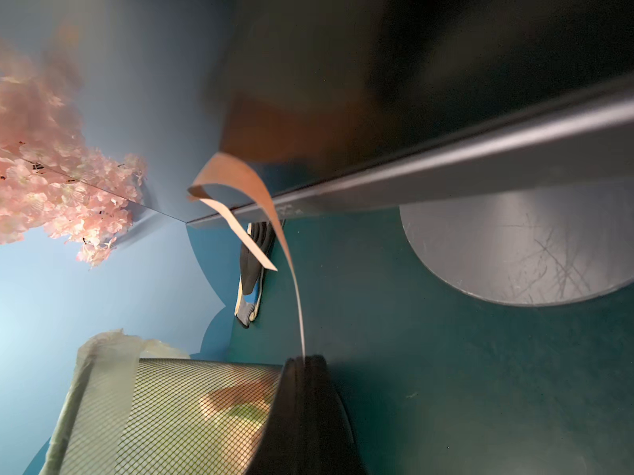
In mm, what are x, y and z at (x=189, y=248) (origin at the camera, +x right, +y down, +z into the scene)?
(-357, 26, 714)

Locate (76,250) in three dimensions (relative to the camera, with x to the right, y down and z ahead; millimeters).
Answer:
(-567, 29, 581)

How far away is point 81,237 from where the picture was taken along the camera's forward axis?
0.535m

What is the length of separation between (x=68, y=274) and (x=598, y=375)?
84.9cm

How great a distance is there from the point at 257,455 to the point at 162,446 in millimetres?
212

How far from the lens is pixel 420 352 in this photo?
269 mm

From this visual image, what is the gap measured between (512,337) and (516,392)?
0.034 m

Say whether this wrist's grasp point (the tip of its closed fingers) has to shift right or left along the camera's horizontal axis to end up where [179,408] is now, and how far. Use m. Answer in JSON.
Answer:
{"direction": "left", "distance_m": 0.117}

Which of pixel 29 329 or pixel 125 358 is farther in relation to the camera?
pixel 29 329

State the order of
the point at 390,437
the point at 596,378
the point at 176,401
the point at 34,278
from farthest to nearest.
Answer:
the point at 34,278, the point at 390,437, the point at 176,401, the point at 596,378

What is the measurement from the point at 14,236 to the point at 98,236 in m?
0.242

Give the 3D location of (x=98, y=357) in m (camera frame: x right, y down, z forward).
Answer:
(-0.198, 0.101, 0.230)

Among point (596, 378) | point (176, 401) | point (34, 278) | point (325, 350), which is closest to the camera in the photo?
point (596, 378)

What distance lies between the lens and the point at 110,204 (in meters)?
0.566

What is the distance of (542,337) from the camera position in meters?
0.198

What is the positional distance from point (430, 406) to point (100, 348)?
0.309 metres

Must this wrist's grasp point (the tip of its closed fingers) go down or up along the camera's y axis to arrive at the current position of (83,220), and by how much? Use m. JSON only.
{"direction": "up", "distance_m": 0.077}

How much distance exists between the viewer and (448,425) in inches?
9.42

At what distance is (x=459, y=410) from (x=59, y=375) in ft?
2.698

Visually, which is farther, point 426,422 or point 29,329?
point 29,329

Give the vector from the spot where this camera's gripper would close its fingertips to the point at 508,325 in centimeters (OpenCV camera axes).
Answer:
(14.9, 1.5, 11.7)

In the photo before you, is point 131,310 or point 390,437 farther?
point 131,310

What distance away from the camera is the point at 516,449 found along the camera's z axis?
0.660 ft

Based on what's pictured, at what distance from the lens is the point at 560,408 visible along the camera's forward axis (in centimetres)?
18.7

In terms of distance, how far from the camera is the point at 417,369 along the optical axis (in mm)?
269

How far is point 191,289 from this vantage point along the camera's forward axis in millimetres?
727

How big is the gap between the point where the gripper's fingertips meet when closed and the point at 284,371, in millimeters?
8
